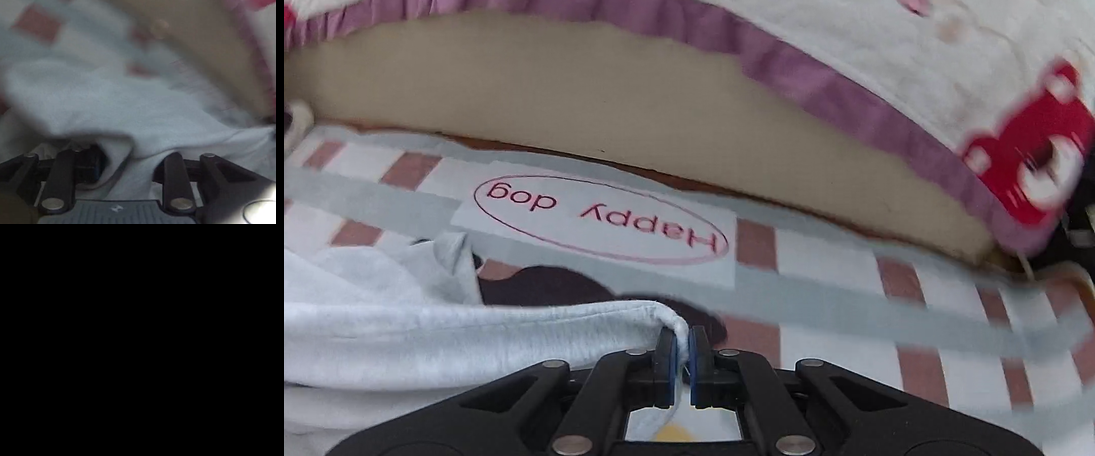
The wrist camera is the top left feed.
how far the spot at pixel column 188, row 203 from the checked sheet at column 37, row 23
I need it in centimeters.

~33.8 cm

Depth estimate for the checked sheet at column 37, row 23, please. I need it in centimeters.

~30.0 cm

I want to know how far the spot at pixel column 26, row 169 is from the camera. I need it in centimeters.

~7.8 cm

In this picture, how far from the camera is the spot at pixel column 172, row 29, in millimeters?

~531 mm

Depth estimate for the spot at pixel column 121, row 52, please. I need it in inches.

~15.3 in

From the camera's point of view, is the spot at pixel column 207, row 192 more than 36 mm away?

Yes

